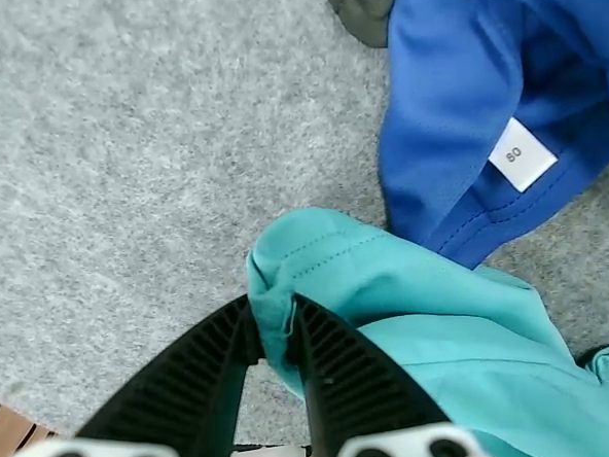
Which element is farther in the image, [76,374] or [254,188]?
[76,374]

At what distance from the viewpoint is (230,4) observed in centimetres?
13.9

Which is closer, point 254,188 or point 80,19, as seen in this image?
point 80,19

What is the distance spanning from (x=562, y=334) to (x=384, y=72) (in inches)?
5.55

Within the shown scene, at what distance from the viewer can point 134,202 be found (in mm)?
170

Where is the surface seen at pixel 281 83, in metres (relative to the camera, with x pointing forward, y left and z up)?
(0.151, 0.008, 0.047)

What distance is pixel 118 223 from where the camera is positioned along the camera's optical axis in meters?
0.17

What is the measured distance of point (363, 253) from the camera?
5.85 inches

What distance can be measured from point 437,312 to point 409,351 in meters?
0.02

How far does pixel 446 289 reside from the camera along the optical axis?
0.16 m

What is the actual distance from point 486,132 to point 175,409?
0.12 metres

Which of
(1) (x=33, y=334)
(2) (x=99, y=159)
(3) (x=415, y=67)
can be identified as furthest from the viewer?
(1) (x=33, y=334)

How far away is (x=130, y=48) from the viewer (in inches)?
5.67

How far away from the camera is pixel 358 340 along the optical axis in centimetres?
10.8

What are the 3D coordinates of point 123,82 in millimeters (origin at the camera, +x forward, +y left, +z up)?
(149, 58, 47)

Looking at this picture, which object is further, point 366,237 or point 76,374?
point 76,374

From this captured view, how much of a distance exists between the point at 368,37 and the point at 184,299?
0.12 metres

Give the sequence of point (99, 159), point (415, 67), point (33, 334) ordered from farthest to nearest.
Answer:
1. point (33, 334)
2. point (99, 159)
3. point (415, 67)

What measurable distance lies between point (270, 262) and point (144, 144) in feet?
0.20

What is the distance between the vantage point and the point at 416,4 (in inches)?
5.12

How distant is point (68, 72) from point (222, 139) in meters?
0.05

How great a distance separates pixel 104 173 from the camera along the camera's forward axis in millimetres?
164

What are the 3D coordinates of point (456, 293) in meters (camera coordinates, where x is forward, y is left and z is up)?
(0.158, -0.051, -0.022)
